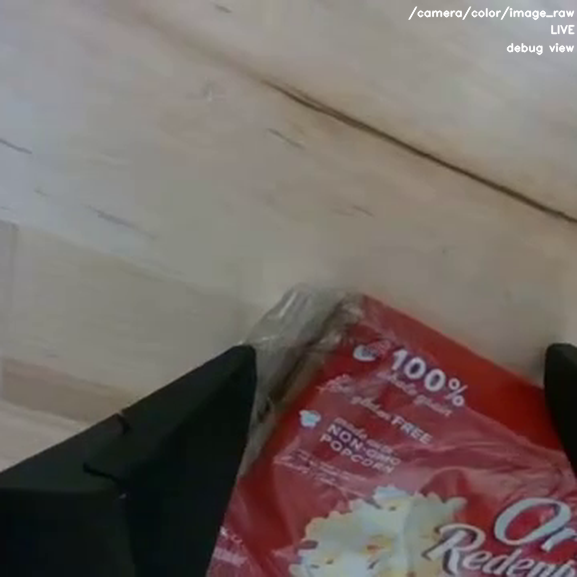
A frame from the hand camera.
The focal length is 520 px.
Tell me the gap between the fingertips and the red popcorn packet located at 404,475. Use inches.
The fingertips are 0.9 inches from the red popcorn packet located at 404,475.
